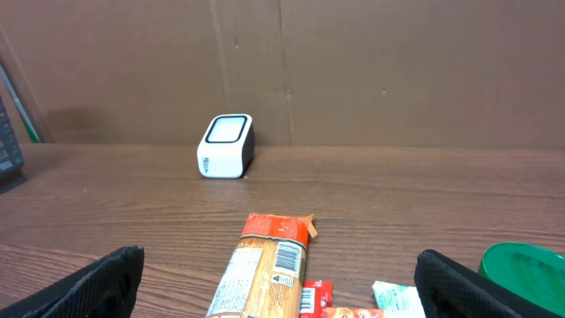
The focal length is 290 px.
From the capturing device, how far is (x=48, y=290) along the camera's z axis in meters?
0.06

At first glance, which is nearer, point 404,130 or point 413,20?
point 413,20

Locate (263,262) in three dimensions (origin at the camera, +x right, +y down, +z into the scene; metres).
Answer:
(-0.017, 0.110, 0.300)

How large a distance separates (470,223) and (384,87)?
292 mm

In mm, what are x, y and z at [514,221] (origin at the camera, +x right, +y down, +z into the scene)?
(297, 80, 359)

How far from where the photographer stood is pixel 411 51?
512 mm

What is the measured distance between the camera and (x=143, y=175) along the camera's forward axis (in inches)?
23.32

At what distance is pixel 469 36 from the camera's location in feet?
1.57

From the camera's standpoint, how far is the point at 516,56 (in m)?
0.47

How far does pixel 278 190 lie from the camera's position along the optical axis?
0.49 m

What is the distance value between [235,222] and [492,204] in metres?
0.36

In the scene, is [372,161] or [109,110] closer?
[372,161]

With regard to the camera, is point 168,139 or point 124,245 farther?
point 168,139

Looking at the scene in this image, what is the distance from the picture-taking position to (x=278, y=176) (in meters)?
0.53

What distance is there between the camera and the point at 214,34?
0.60 m

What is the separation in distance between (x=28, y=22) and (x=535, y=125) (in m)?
1.15

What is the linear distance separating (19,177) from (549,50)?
1.05 metres

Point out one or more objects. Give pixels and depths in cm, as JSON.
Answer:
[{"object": "barcode", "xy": [284, 256], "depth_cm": 30.9}]
